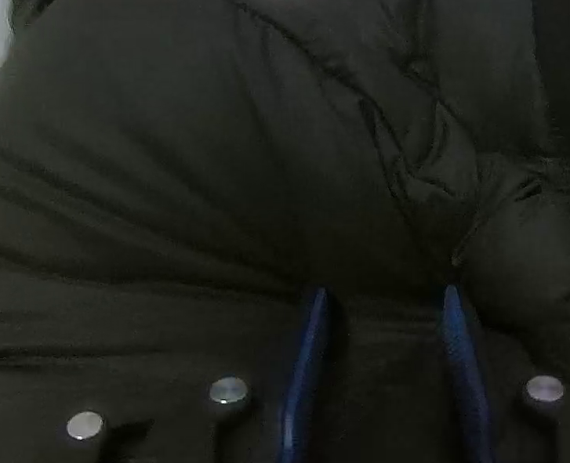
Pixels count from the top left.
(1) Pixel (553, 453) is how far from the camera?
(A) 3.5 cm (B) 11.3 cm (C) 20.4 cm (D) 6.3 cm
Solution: D
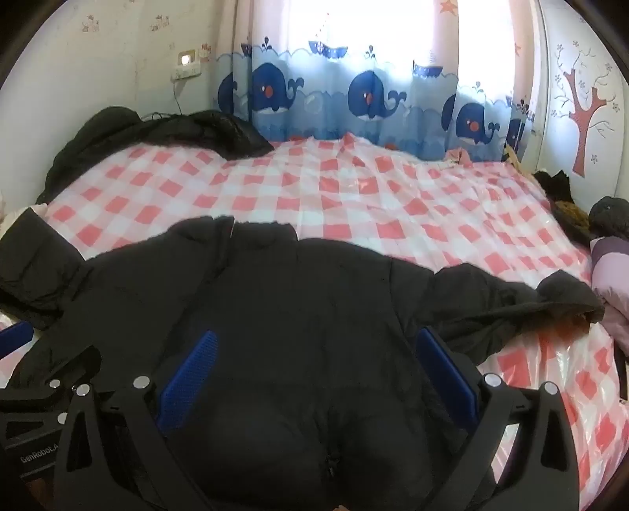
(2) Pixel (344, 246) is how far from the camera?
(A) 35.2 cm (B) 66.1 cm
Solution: A
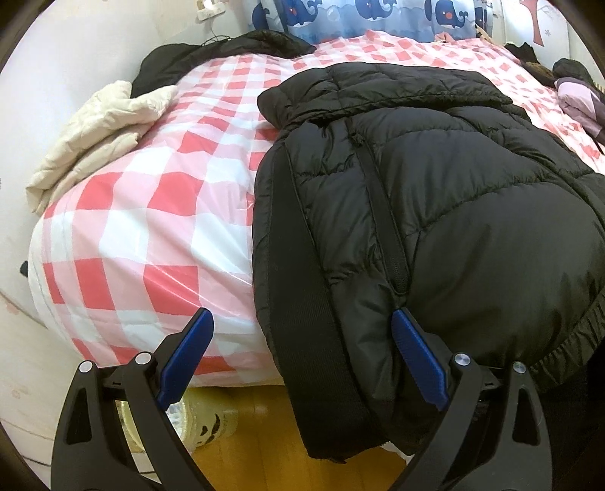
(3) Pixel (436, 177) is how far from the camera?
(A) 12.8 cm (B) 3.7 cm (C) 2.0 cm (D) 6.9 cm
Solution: A
